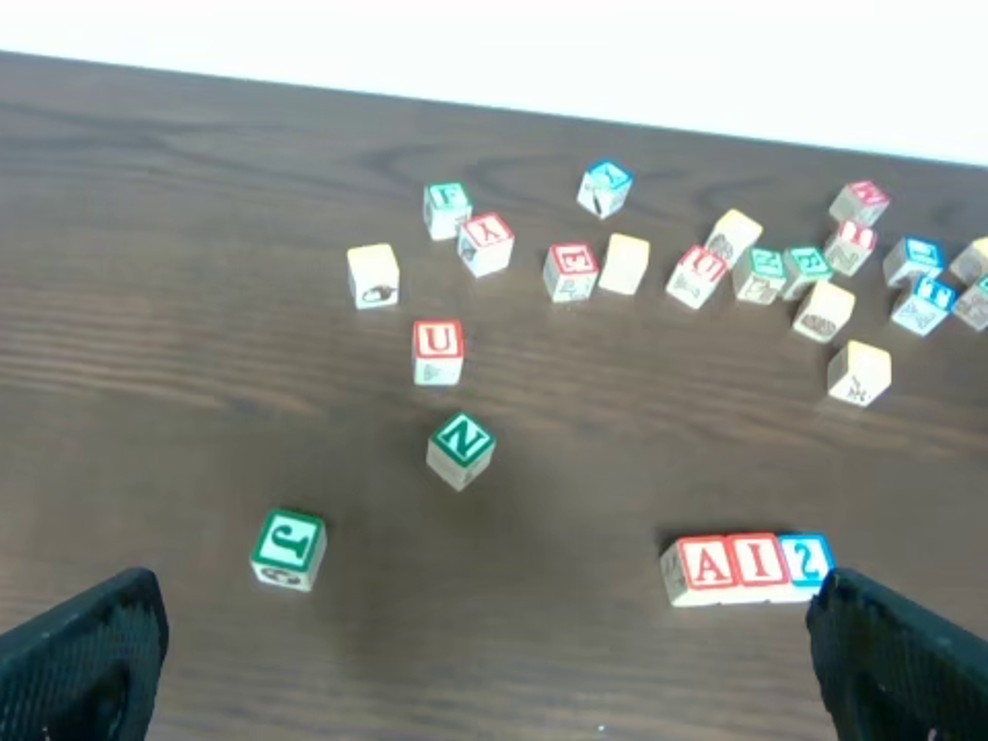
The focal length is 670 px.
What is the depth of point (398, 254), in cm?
51.1
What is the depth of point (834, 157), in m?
0.662
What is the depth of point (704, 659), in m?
0.366
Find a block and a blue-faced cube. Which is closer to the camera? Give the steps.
Block: pixel (287, 554), depth ≈ 34.0 cm
Blue-faced cube: pixel (608, 182), depth ≈ 54.5 cm
Comparison: 34.0 < 54.5
Closer to the camera: block
